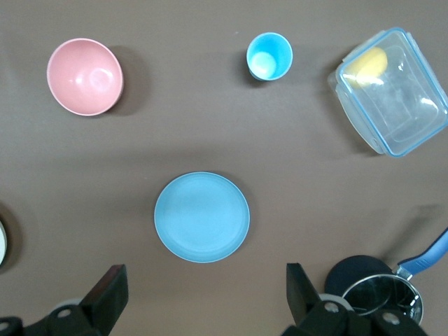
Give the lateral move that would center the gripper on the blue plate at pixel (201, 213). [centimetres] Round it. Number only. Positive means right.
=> -4
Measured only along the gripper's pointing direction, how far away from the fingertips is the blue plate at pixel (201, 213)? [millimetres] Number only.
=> 416
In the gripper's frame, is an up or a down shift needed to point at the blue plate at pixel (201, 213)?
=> down
